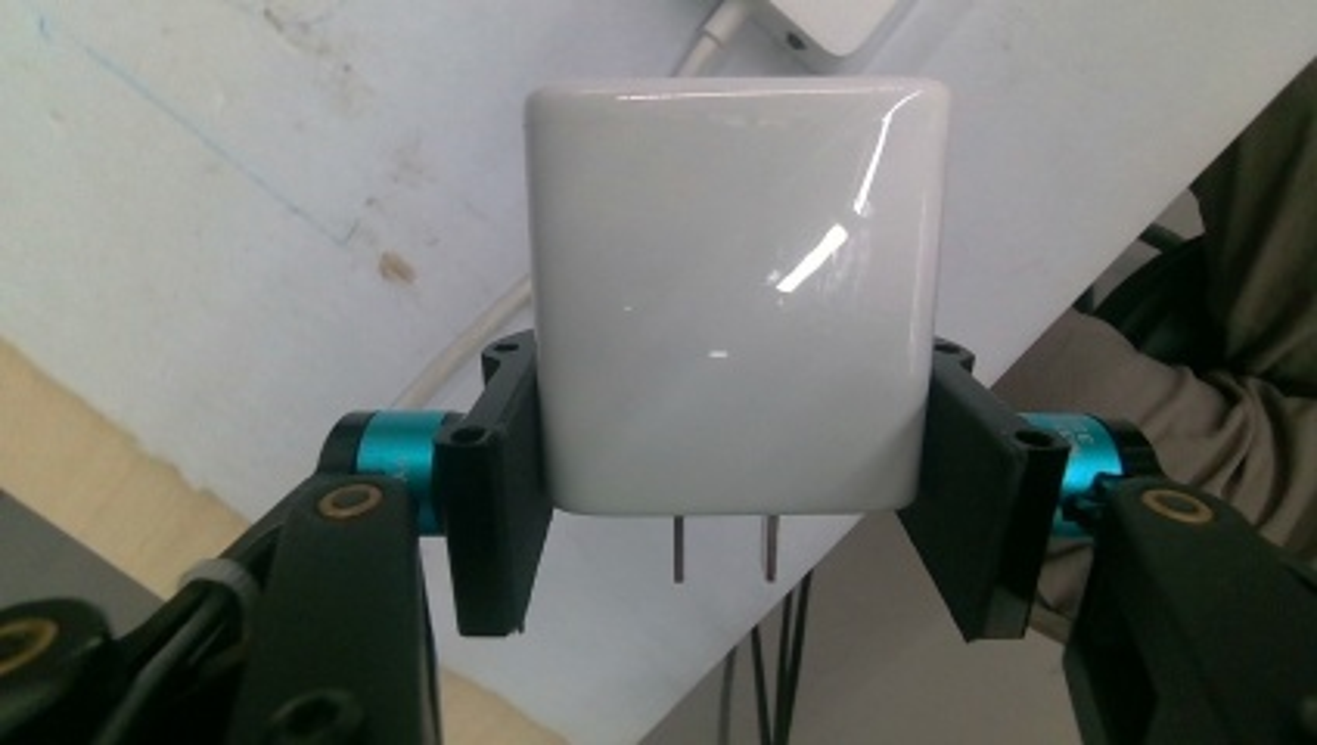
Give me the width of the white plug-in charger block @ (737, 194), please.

approximately 5.1 cm

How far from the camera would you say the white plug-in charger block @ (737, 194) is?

approximately 8.3 cm

